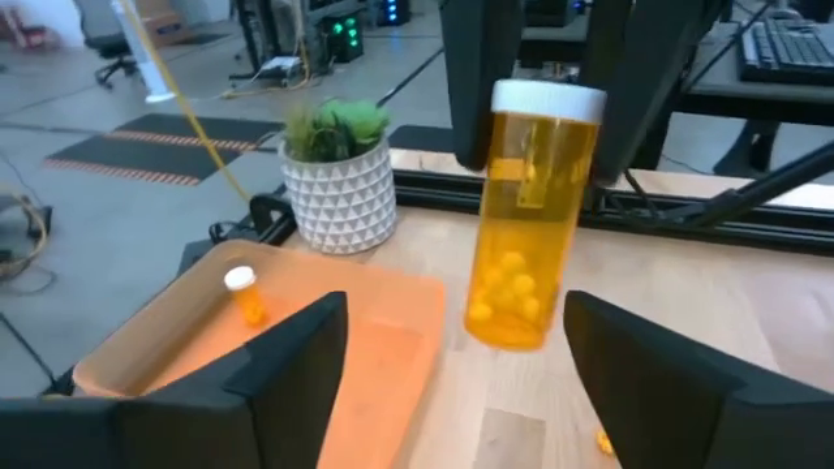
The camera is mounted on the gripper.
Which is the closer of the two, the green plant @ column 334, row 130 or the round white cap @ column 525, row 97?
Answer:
the round white cap
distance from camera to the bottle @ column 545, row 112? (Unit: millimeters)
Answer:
87 millimeters
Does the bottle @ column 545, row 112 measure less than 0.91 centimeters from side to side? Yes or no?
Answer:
no
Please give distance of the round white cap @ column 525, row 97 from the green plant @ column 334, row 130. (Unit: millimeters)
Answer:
391 millimeters
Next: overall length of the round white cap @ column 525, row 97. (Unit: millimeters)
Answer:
23 millimeters
